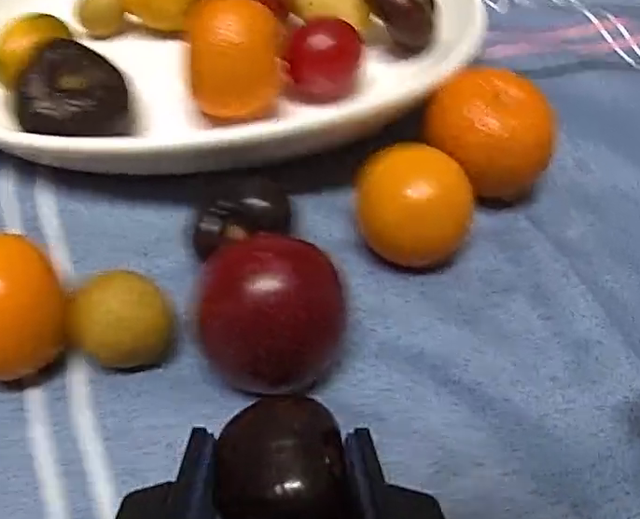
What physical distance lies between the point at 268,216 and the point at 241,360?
44mm

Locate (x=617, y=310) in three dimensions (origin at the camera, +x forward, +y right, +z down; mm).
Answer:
(164, 95, 15)

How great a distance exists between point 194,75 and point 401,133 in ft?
0.26

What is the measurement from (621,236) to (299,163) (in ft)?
0.39

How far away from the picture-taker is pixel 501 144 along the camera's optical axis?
17.5 centimetres

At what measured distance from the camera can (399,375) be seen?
0.15 meters

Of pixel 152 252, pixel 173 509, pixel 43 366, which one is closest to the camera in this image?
pixel 173 509

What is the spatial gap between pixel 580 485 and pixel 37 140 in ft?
0.59

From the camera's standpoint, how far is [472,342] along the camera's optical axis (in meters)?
0.16

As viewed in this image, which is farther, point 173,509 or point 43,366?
point 43,366

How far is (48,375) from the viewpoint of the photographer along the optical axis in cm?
14.2

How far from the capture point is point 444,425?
0.458 ft

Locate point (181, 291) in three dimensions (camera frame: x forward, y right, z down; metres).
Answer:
(0.163, -0.040, 0.009)

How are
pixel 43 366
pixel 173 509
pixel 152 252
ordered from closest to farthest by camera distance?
1. pixel 173 509
2. pixel 43 366
3. pixel 152 252

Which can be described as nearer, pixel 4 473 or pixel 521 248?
pixel 4 473

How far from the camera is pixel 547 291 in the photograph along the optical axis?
16.8 cm

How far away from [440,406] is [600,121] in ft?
0.53

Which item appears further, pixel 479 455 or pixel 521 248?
pixel 521 248

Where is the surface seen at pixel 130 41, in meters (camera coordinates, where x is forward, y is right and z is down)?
(0.251, -0.089, -0.106)

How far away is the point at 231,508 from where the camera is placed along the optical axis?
10.6cm

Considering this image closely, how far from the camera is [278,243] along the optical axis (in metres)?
0.14

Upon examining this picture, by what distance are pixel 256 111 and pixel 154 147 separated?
2.08 inches

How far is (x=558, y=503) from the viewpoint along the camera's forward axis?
12.5 centimetres
